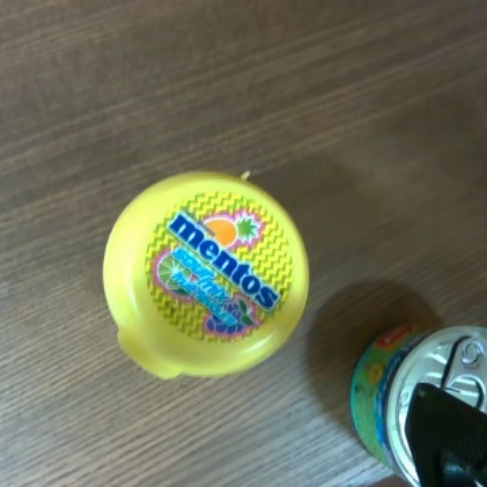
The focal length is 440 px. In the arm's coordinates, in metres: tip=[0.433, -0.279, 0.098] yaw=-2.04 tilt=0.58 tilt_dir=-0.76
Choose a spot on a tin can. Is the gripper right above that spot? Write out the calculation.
Tin can: pixel (463, 359)
Where the gripper would land: (183, 387)
Gap right in the image ≈ 0.131 m
Gap up in the image ≈ -0.003 m
Image right, in the arm's axes = (cos(yaw), sin(yaw)) = (cos(-2.04), sin(-2.04)) = (-0.452, -0.892)
Image up, in the arm's axes = (-sin(yaw), cos(yaw)) = (0.892, -0.452)
Move = gap right * image right + gap up * image up = 0.131 * (-0.452, -0.892) + (-0.003) * (0.892, -0.452) = (-0.062, -0.115) m
Target = tip + move = (0.433, -0.279) + (-0.062, -0.115) = (0.371, -0.394) m
Length of the move = sqrt((-0.062)^2 + (-0.115)^2) = 0.131 m
Lined up (within 0.02 m)? 0.131 >= 0.02, so no
